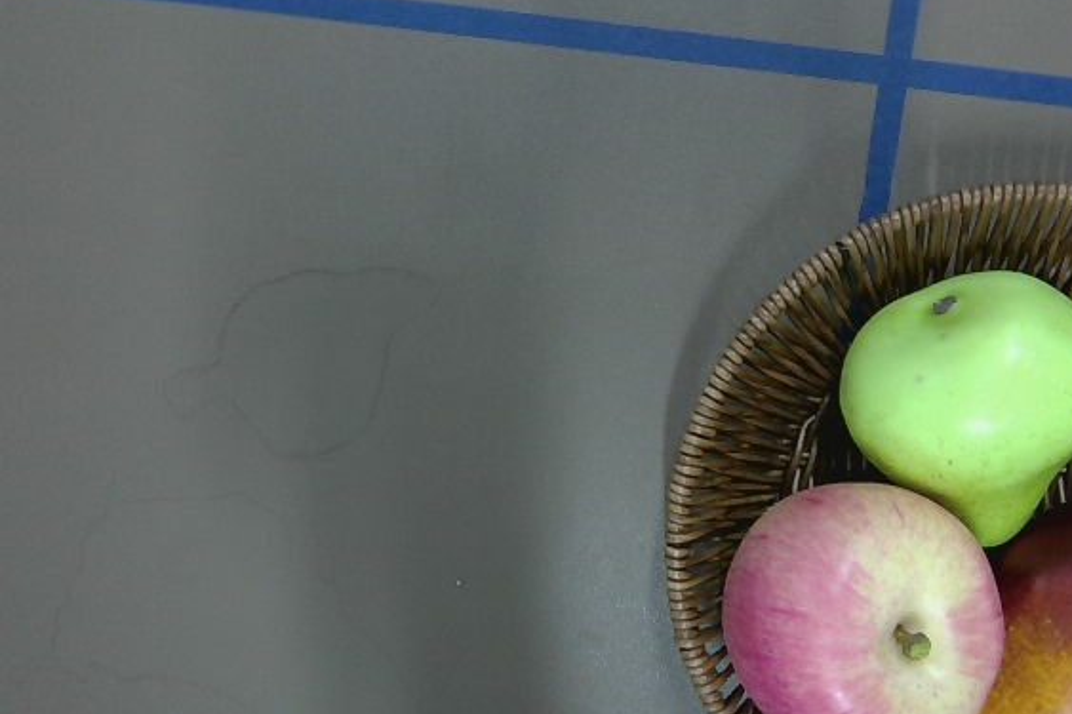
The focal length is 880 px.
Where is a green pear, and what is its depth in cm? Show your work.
Location: (975, 379)
Endpoints: (900, 484), (1048, 284)
Size in pixels = sqrt((1048 - 900)^2 + (484 - 284)^2) = 249 px
Real size: about 7.4 cm
Distance = focal length * real size / size in pixels = 880 * 7.4 / 249 = 26.2 cm
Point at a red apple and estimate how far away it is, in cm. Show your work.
Location: (861, 593)
Endpoints: (722, 624), (1002, 624)
Size in pixels = 1002 - 722 = 280 px
Real size: about 8.1 cm
Distance = focal length * real size / size in pixels = 880 * 8.1 / 280 = 25.5 cm
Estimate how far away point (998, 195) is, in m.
0.27
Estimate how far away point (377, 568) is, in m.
0.33
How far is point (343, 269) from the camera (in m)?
0.32
